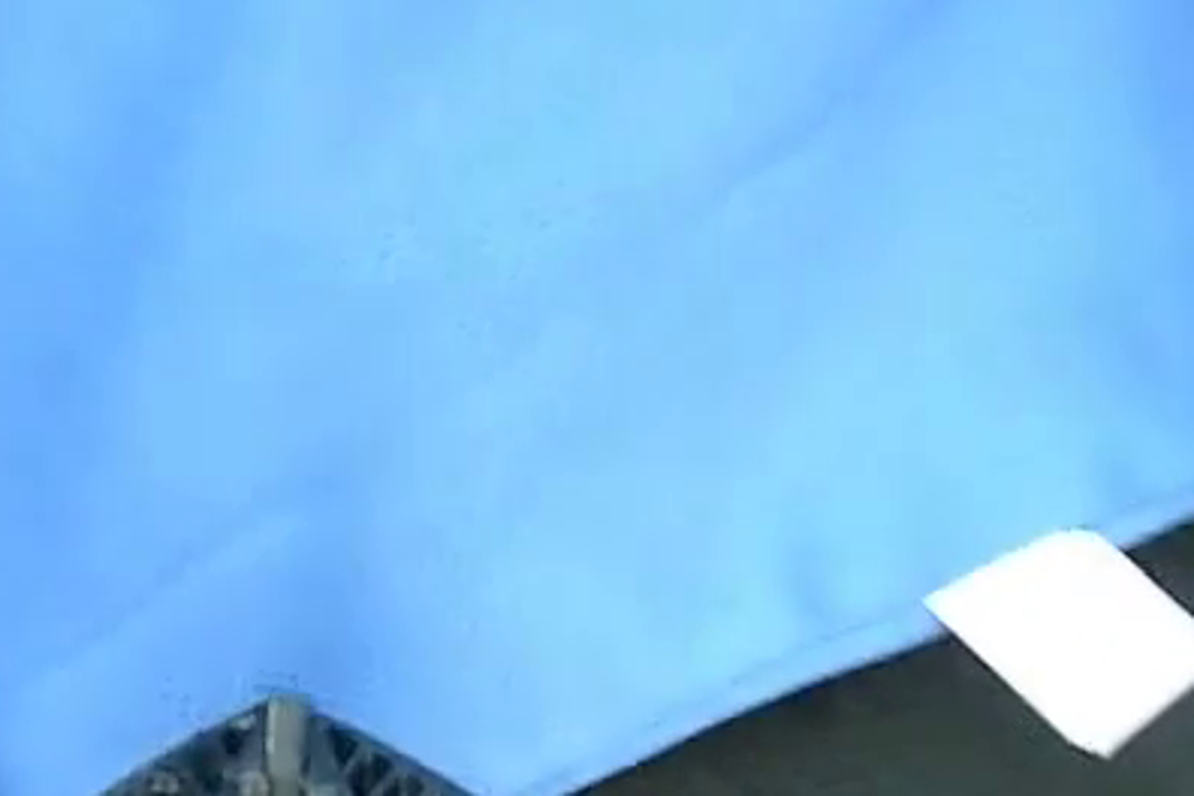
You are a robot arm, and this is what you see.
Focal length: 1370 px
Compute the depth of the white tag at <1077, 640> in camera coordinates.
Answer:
5.4 inches
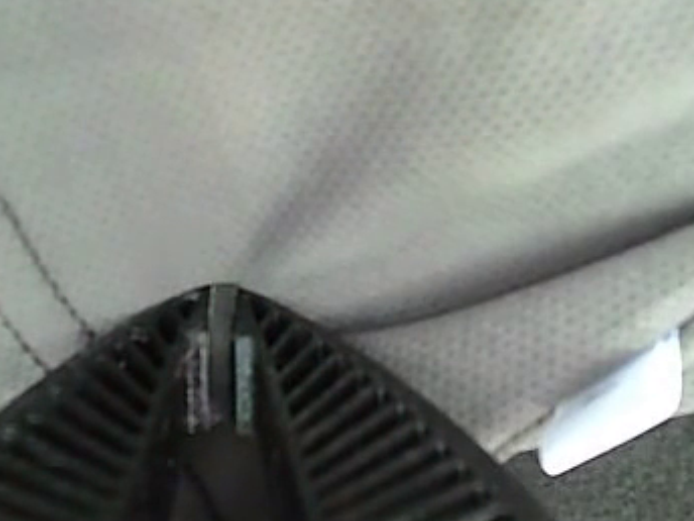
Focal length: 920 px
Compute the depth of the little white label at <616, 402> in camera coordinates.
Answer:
6.5 inches
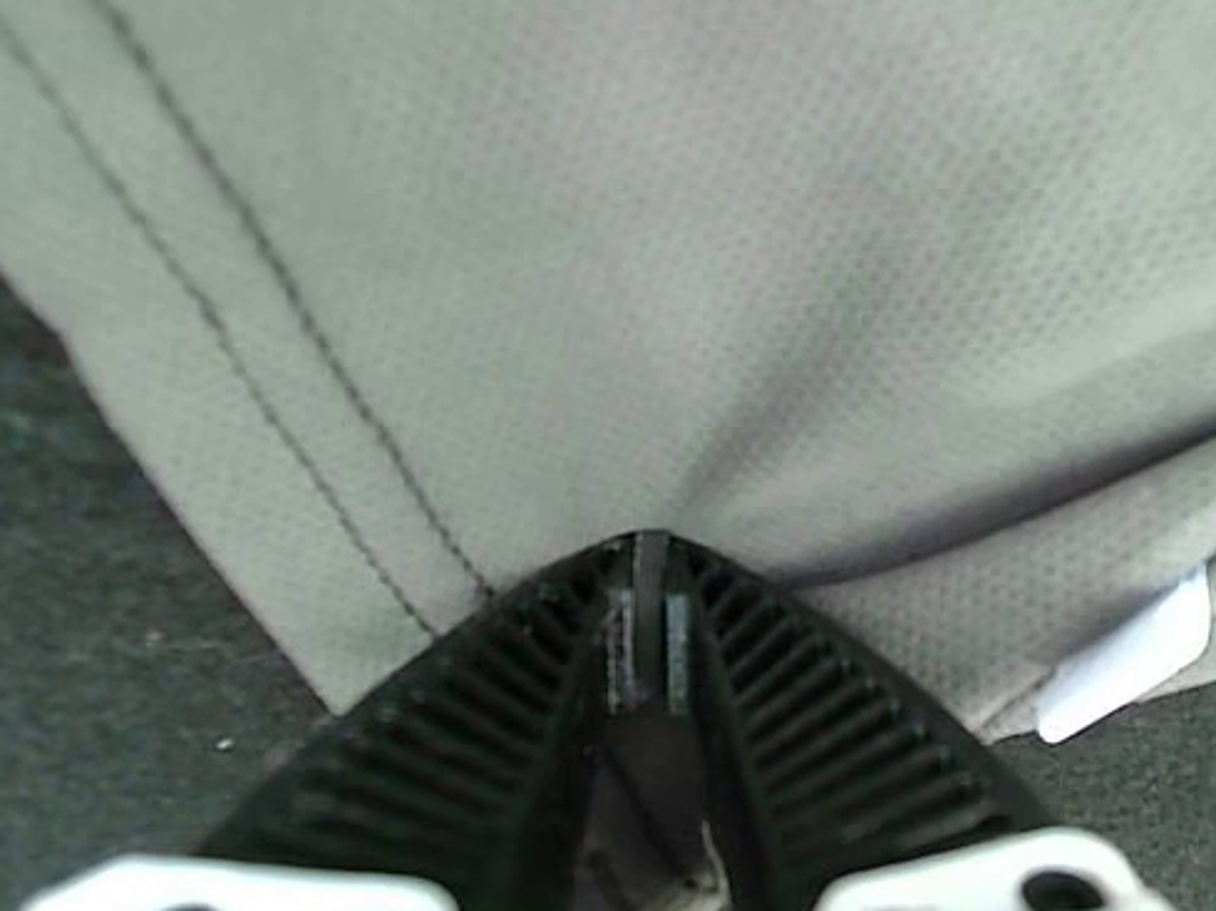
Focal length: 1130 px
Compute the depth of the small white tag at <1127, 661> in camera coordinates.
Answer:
6.1 inches
